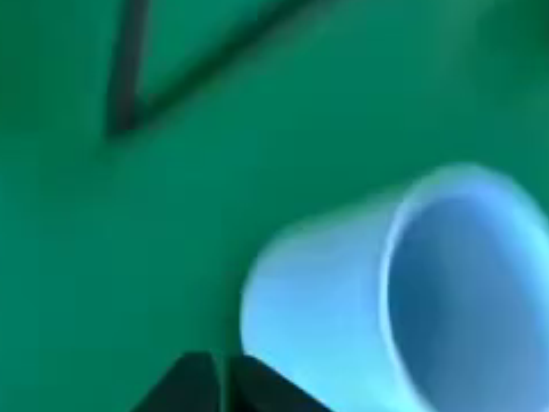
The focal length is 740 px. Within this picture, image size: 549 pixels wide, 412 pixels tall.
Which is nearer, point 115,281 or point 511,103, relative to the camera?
point 115,281

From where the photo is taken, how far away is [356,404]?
246mm

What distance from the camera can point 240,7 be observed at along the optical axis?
1.072 ft

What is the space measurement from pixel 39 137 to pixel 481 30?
0.837 ft

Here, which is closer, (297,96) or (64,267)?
(64,267)

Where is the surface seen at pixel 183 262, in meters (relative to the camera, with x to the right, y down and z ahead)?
(-0.036, 0.022, 0.286)

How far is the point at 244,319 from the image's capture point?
295mm

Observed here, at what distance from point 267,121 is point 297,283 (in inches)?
3.30

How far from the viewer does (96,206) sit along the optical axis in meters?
0.270

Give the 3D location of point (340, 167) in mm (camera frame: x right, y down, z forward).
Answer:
(28, -17, 342)

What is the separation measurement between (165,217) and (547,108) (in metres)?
0.249

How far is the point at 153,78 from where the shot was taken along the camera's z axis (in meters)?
0.295

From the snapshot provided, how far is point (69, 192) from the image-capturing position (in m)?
0.265

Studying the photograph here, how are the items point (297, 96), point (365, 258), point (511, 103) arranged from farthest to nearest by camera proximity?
point (511, 103)
point (297, 96)
point (365, 258)

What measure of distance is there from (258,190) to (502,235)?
97mm

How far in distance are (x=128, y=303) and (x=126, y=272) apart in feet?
0.039

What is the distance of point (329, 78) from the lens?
34.9 cm

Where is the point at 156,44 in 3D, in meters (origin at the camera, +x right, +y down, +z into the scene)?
(-0.049, -0.065, 0.298)

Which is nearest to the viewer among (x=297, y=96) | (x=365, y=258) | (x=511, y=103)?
(x=365, y=258)

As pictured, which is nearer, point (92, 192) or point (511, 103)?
point (92, 192)

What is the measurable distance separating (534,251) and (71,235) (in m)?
0.161

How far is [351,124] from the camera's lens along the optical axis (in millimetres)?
351

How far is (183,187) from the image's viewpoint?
0.293 meters
